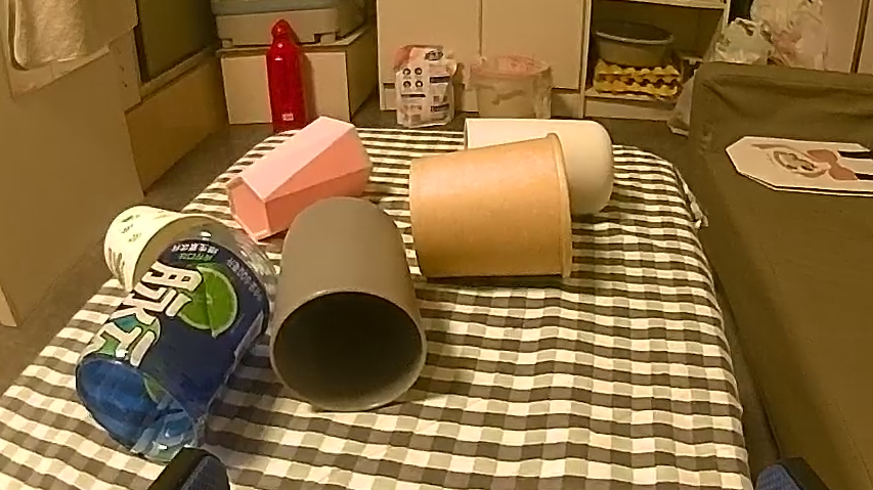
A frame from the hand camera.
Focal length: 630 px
Q: Should I tell a person facing the camera to turn to their right from the brown paper cup @ <486, 212> to find the grey cup @ <344, 337>?
A: yes
Q: If the brown paper cup @ <486, 212> were moved to the other side of the grey cup @ <344, 337>, which way would it travel in the picture, right or left?
A: left
